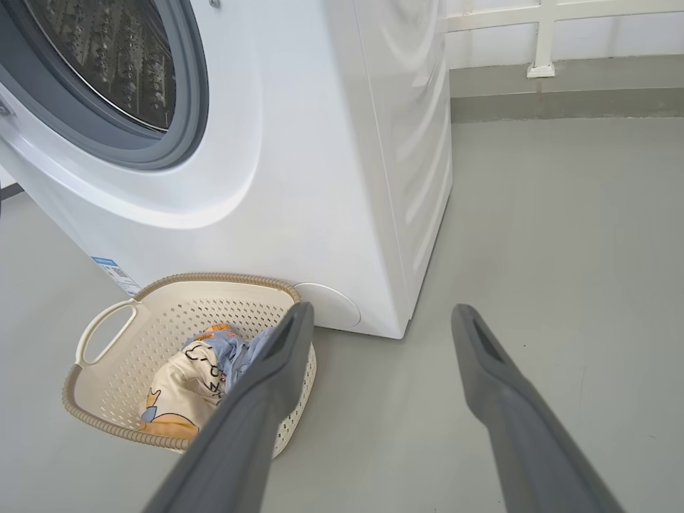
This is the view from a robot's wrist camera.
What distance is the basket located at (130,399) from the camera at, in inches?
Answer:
19.3 in
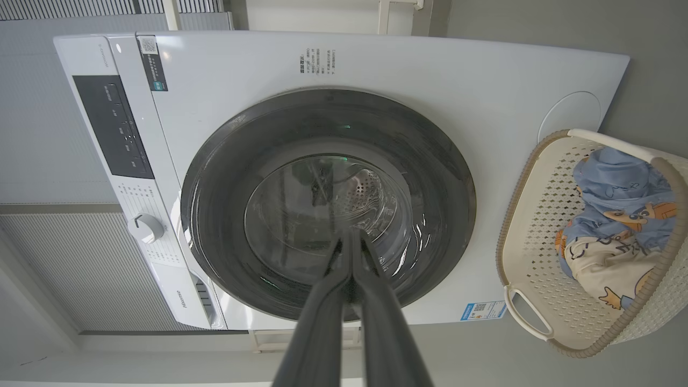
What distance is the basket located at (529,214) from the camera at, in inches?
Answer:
17.8 in
